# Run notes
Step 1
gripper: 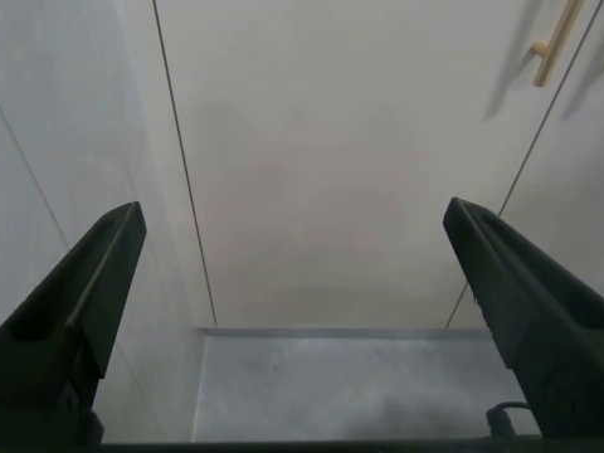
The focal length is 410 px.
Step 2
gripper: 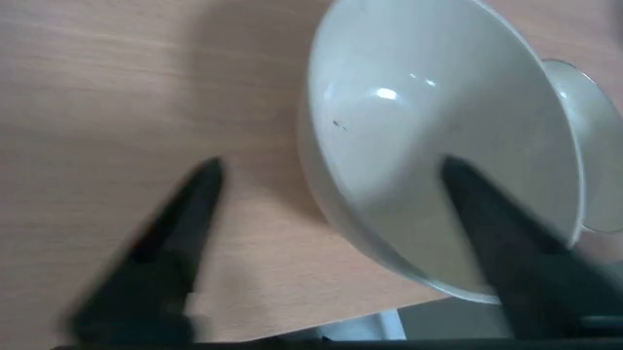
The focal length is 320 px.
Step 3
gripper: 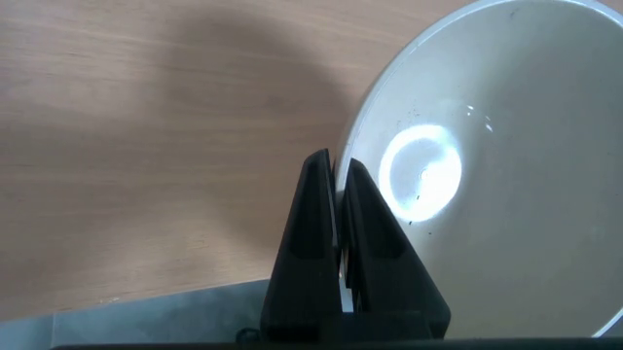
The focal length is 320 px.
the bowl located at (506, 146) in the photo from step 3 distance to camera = 171 millimeters
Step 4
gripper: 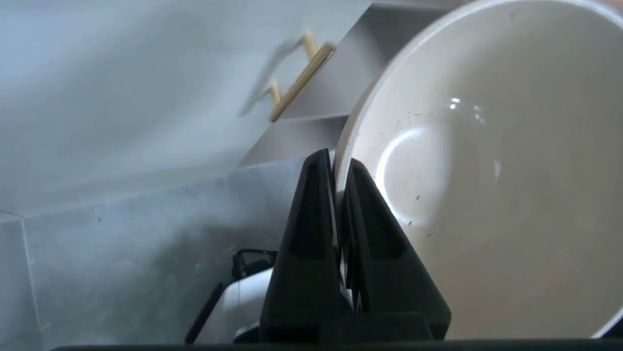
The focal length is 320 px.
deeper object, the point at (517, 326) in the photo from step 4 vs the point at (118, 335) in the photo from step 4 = the point at (118, 335) in the photo from step 4
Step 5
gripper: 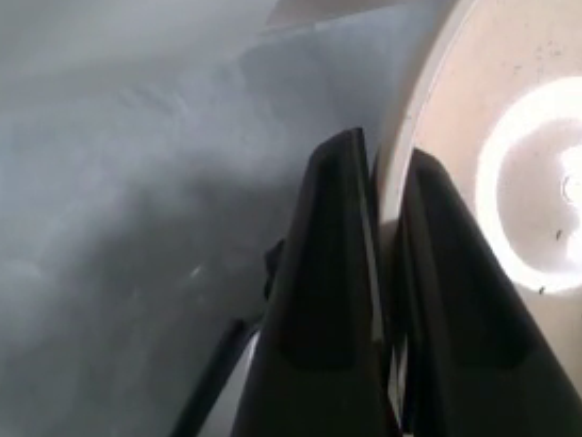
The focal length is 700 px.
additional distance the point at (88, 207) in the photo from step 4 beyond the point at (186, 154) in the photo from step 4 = 189 millimeters
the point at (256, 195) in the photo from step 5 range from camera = 747 millimeters
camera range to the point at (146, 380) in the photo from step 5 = 728 millimeters
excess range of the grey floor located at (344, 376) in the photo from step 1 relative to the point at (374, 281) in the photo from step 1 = 103 millimeters
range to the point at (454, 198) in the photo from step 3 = 179 millimeters
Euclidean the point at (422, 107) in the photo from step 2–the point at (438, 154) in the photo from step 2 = 29 millimeters
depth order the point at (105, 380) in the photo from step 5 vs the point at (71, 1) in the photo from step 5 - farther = the point at (105, 380) in the photo from step 5
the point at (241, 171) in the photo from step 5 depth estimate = 741 millimeters
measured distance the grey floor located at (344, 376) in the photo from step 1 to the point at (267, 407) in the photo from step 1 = 143 millimeters
